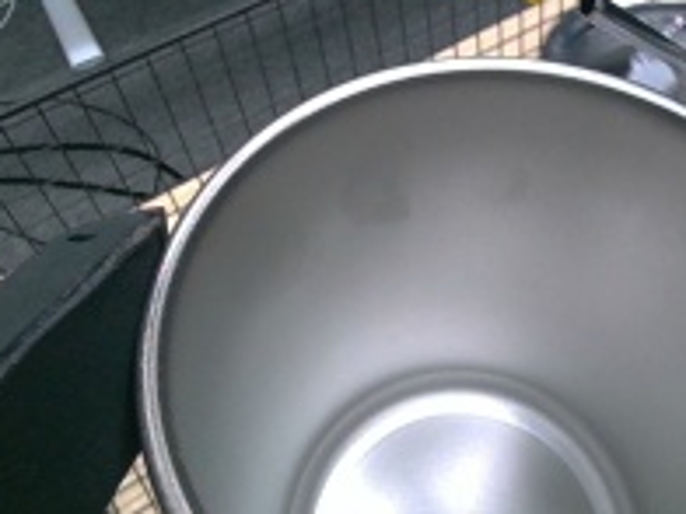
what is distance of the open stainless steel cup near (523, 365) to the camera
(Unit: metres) 0.121 m
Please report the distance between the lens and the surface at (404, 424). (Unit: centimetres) 12.2 cm
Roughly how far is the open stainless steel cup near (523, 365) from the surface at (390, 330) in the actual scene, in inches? 0.9 in
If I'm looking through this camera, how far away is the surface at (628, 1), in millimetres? 217 mm
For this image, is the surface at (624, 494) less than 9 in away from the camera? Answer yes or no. yes
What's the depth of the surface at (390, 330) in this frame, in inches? 4.7 in
